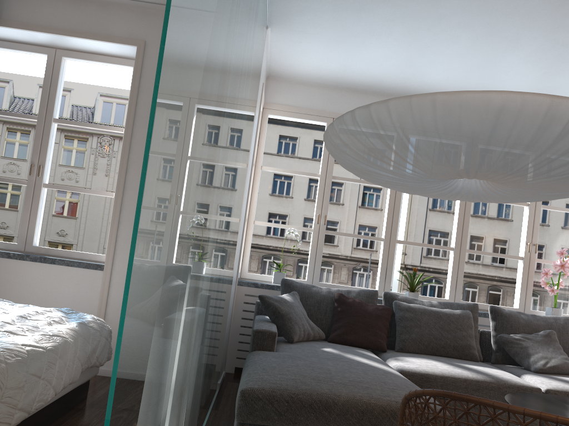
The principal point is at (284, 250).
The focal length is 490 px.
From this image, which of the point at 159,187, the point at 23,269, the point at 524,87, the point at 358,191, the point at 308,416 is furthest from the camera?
the point at 358,191

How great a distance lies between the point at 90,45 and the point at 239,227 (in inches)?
73.1

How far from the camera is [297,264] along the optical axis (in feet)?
199

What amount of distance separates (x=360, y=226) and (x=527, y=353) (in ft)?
182

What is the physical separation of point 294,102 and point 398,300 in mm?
2128

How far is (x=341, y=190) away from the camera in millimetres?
59884

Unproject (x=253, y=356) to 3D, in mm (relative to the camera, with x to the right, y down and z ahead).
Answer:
(-178, 617, 2842)

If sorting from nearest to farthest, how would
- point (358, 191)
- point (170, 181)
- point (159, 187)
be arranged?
point (159, 187) → point (170, 181) → point (358, 191)

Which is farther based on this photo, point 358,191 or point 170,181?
point 358,191

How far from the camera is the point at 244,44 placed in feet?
7.34

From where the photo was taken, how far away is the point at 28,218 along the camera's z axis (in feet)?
12.7

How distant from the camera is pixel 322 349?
3356mm

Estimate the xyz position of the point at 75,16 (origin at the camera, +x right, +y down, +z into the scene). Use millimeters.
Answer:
(-1585, -1773, 3733)

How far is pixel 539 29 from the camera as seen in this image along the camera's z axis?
10.9ft

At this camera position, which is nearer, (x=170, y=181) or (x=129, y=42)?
(x=170, y=181)

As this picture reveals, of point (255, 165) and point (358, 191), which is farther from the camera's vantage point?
point (358, 191)

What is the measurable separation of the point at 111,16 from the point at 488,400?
386 centimetres

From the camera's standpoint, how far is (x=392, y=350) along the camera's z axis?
3.85 meters

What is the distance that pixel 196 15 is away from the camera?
3.60 feet

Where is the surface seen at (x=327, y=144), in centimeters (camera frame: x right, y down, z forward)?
(21, -52, 242)

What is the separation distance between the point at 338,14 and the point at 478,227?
51972 millimetres

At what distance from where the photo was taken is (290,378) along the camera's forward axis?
2.33m

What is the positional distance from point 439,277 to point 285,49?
51345mm
